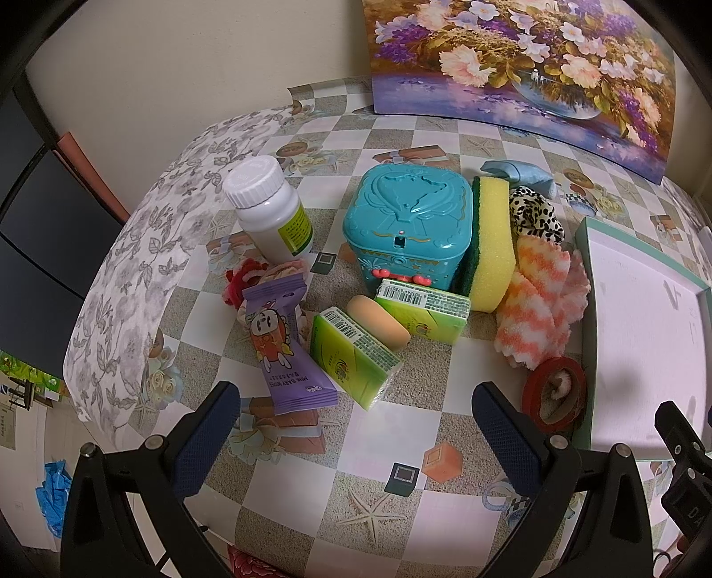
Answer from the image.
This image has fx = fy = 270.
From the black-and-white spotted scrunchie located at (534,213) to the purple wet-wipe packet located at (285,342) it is 8.5 in.
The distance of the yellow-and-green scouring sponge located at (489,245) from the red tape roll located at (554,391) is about 4.8 in.
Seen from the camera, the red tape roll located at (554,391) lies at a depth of 6.2 in.
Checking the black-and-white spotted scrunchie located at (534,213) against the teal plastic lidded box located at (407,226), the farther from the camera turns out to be the black-and-white spotted scrunchie.
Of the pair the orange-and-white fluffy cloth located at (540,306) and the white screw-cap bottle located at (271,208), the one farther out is the white screw-cap bottle.
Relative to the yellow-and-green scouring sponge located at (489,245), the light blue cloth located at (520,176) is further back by 1.0 in.
